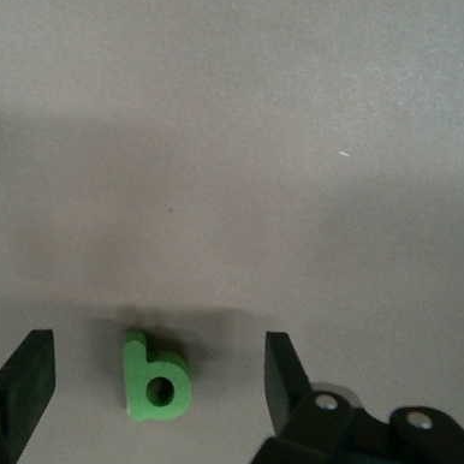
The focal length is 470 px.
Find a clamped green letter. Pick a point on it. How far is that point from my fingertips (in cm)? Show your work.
Where the fingertips would meet: pixel (158, 366), depth ≈ 16.4 cm
Clamped green letter: pixel (158, 384), depth ≈ 17.4 cm
Ahead = object depth - fingertip depth = 17.4 - 16.4 = 1.0 cm
Right of the fingertips ≈ -0.1 cm
Down from the fingertips ≈ 1.1 cm
Total distance = sqrt(ahead^2 + right^2 + down^2) = sqrt(1.0^2 + (-0.1)^2 + 1.1^2) = 1.5 cm
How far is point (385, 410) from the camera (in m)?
0.179
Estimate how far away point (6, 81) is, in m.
0.155
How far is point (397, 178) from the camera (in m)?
0.164
